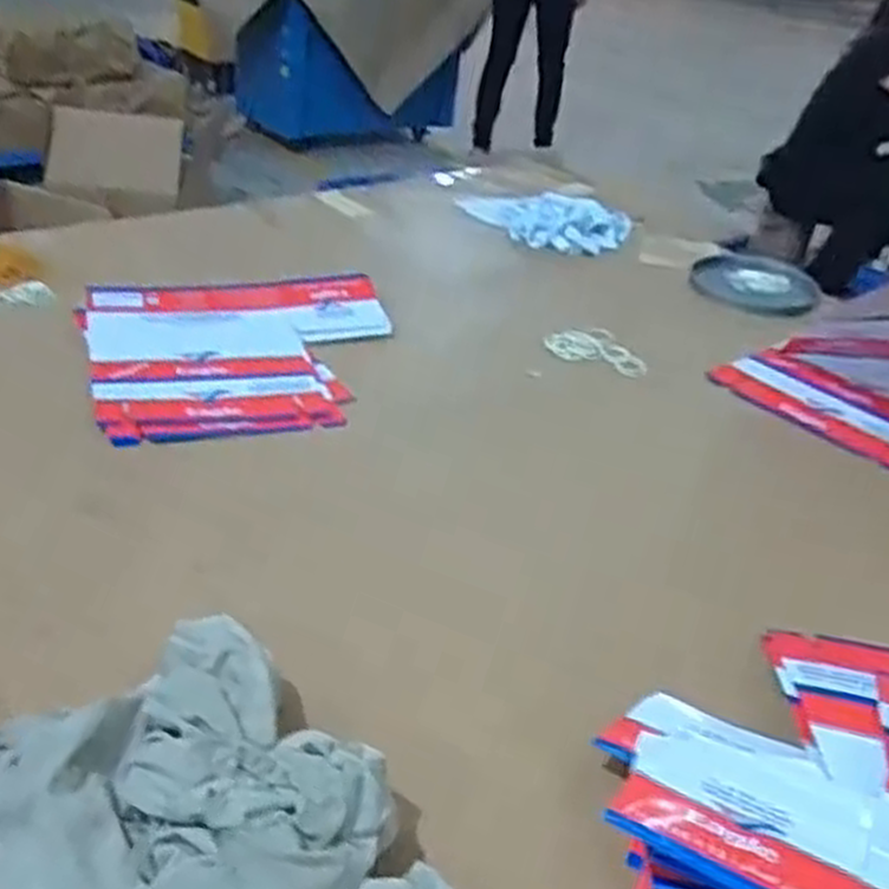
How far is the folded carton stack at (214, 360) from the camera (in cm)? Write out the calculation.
Endpoints: (85, 347), (392, 331)
Real size: about 34.6 cm
Apparent size = sqrt((392 - 85)^2 + (347 - 331)^2) = 307 px
Focal length: about 940 px
Distance = focal length * real size / apparent size = 940 * 34.6 / 307 = 105.9 cm
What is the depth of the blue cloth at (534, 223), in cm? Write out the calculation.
Endpoints: (457, 204), (630, 232)
Real size: about 26.9 cm
Apparent size = sqrt((630 - 457)^2 + (232 - 204)^2) = 175 px
Distance = focal length * real size / apparent size = 940 * 26.9 / 175 = 144.5 cm
